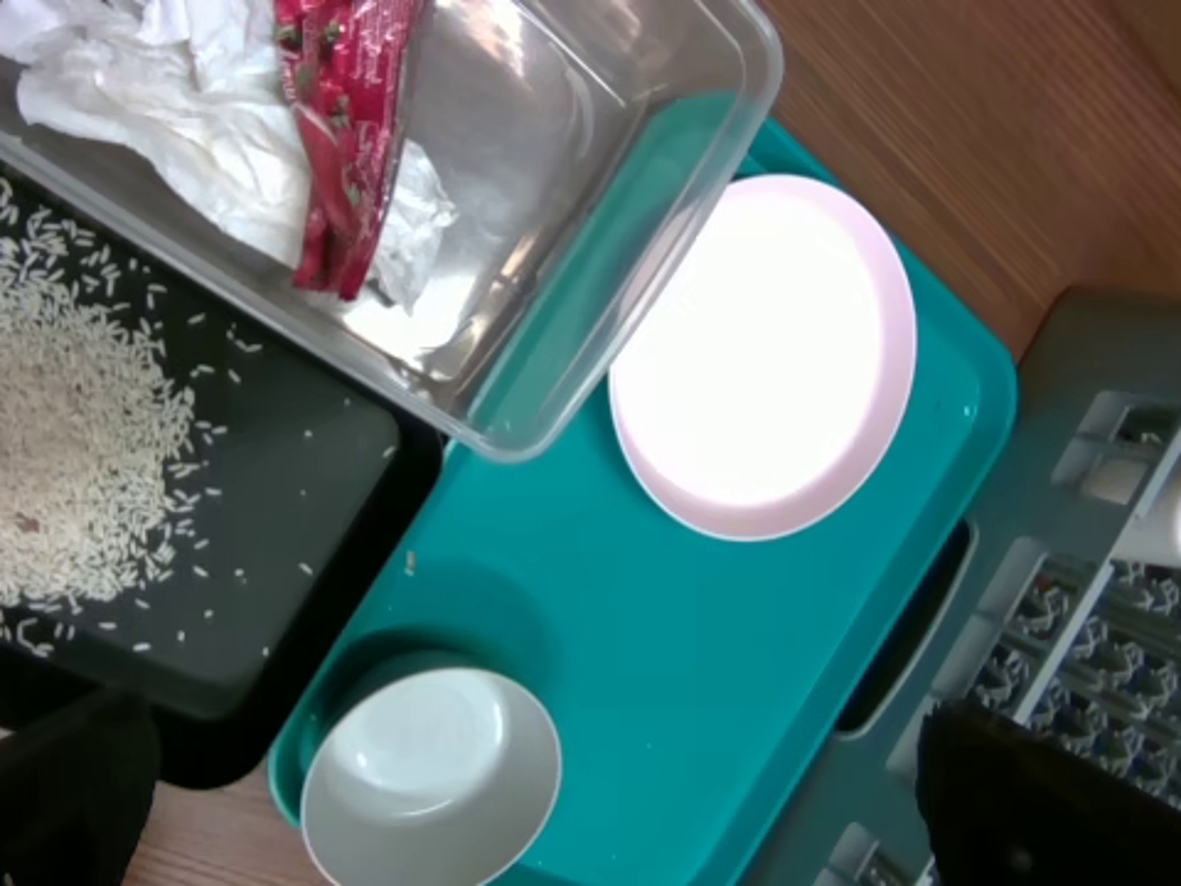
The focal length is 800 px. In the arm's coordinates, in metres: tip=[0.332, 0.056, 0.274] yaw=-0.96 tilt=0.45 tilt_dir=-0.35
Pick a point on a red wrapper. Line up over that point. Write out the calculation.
Red wrapper: pixel (345, 38)
Going straight down, the gripper lands at: (306, 398)
Offset right in the picture ≈ 0.014 m
Offset up in the picture ≈ 0.137 m
Picture right, in the arm's axes = (cos(yaw), sin(yaw)) = (cos(-0.96), sin(-0.96)) = (0.574, -0.819)
Picture up, in the arm's axes = (-sin(yaw), cos(yaw)) = (0.819, 0.574)
Move = offset right × picture right + offset up × picture up = 0.014 × (0.574, -0.819) + 0.137 × (0.819, 0.574) = (0.120, 0.067) m
New position = tip + move = (0.332, 0.056) + (0.120, 0.067) = (0.452, 0.123) m
Distance to move = √(0.120² + 0.067²) = 0.137 m
Lined up to begin with (within 0.02 m)? 0.137 ≥ 0.02, so no
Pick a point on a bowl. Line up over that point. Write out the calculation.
Bowl: pixel (766, 365)
Going straight down, the gripper lands at: (306, 398)
Offset right in the picture ≈ 0.235 m
Offset up in the picture ≈ 0.009 m
Picture right, in the arm's axes = (cos(yaw), sin(yaw)) = (cos(-0.96), sin(-0.96)) = (0.574, -0.819)
Picture up, in the arm's axes = (-sin(yaw), cos(yaw)) = (0.819, 0.574)
Move = offset right × picture right + offset up × picture up = 0.235 × (0.574, -0.819) + 0.009 × (0.819, 0.574) = (0.142, -0.187) m
New position = tip + move = (0.332, 0.056) + (0.142, -0.187) = (0.474, -0.131) m
Distance to move = √(0.142² + (-0.187)²) = 0.235 m
Lined up to begin with (within 0.02 m)? 0.235 ≥ 0.02, so no
